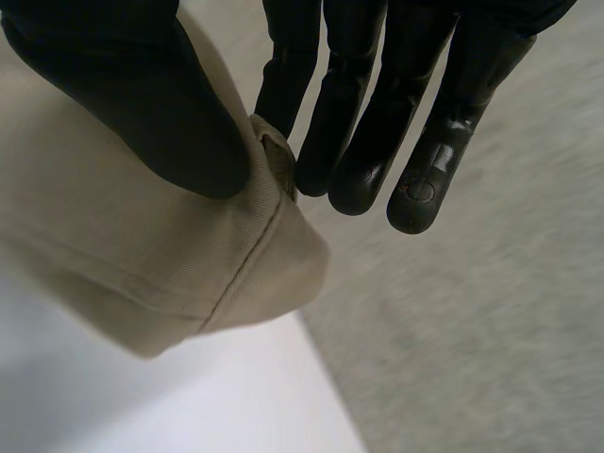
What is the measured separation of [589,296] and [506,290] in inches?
4.35

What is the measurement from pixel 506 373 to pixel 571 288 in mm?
166

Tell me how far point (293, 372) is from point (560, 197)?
19.73 inches

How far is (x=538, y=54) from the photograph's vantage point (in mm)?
579

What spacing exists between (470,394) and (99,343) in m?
0.562

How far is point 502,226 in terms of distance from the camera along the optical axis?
23.39 inches

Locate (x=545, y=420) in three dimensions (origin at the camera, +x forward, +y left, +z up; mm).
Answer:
(570, -381, -305)

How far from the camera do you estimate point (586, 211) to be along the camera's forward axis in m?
0.554

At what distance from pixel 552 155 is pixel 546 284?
0.658 ft

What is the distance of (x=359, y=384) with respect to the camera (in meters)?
0.676

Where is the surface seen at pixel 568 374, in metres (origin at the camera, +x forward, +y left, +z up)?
(0.560, -0.410, -0.229)

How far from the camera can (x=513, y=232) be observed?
58.9 cm

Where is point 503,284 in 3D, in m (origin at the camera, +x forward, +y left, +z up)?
(0.593, -0.329, -0.098)

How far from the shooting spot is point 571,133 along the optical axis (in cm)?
56.2

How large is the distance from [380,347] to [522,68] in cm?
51.9

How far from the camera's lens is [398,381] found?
0.650 metres

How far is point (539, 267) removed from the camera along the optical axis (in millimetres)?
575

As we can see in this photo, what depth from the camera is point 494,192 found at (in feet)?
1.964
